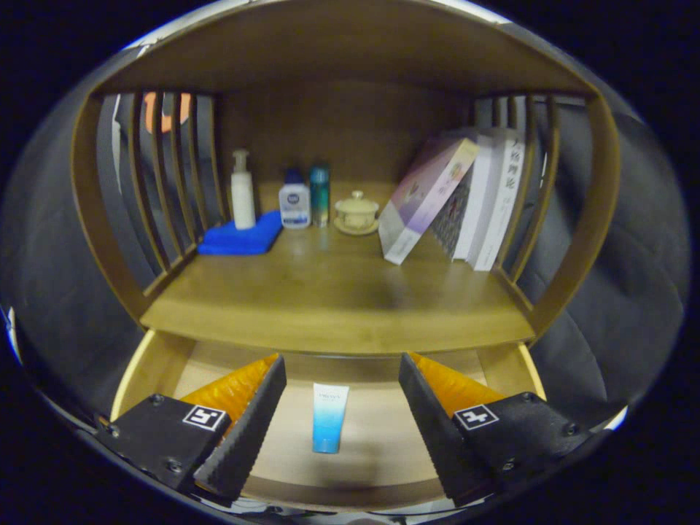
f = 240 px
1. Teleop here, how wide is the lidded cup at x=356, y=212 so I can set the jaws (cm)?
Maybe 7.5 cm.
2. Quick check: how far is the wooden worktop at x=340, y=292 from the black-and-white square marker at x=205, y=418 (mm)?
Best guess: 248 mm.
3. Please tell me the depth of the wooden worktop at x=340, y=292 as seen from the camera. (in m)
0.299 m, roughly.
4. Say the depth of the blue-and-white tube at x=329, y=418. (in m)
Close to 0.230 m.
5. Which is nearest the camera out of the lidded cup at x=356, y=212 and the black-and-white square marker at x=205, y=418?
Closer: the black-and-white square marker
